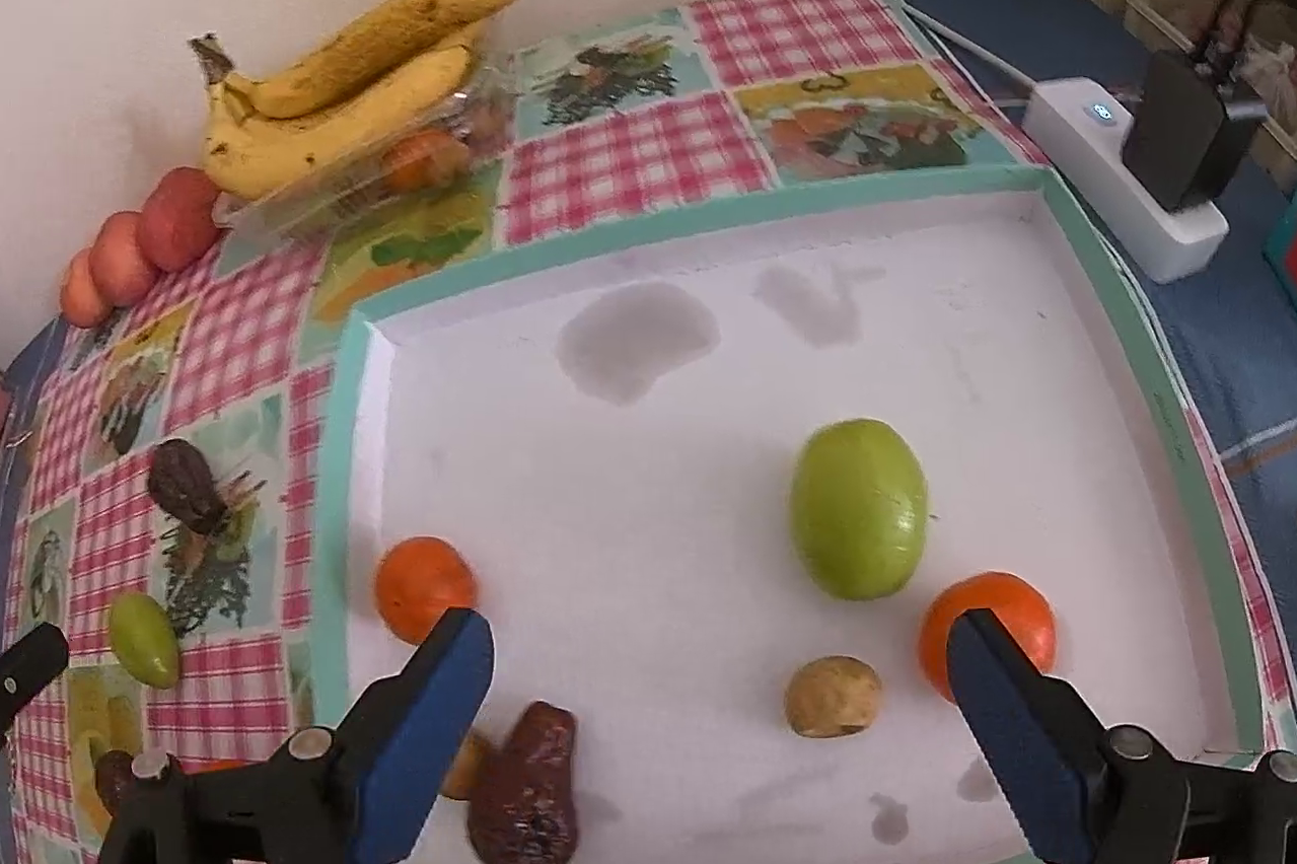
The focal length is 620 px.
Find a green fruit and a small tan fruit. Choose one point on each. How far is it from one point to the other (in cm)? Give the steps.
Green fruit: at (856, 506), depth ≈ 15.7 cm
Small tan fruit: at (831, 697), depth ≈ 15.3 cm
Offset in the image plane ≈ 5.1 cm
Depth offset = 15.7 - 15.3 = 0.4 cm
Total distance = √(offset in the image plane² + depth offset²) = √(5.1² + 0.4²) = 5.1 cm
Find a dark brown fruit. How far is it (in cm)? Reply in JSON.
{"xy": [530, 797], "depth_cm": 14.6}
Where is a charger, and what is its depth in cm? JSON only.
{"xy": [1153, 174], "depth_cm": 19.9}
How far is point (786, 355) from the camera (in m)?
0.216
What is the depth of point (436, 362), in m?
0.235
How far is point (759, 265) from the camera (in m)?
0.232
